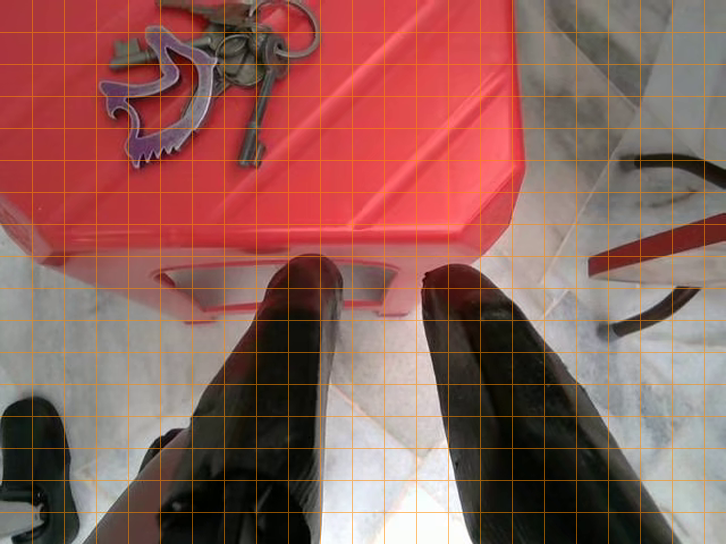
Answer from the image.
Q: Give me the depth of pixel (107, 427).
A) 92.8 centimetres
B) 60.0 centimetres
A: B)
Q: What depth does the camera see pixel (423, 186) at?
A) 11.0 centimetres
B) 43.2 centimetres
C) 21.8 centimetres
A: C)
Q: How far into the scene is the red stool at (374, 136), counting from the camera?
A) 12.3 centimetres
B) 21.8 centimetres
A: B)
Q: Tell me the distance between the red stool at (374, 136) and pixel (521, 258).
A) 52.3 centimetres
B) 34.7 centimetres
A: A)
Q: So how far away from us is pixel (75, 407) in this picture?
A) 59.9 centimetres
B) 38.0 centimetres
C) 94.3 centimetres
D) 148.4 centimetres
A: A)
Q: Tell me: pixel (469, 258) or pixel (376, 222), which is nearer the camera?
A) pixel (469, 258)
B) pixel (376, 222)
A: B)
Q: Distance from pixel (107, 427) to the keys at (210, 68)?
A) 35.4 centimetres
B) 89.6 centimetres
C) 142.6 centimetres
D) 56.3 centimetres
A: D)
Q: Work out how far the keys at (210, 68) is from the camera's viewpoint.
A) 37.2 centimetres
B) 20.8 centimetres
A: B)
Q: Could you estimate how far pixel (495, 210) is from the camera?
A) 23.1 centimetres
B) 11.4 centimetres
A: A)
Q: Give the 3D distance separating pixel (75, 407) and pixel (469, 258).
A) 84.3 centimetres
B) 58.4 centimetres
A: B)
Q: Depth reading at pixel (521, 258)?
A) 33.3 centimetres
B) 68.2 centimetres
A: B)
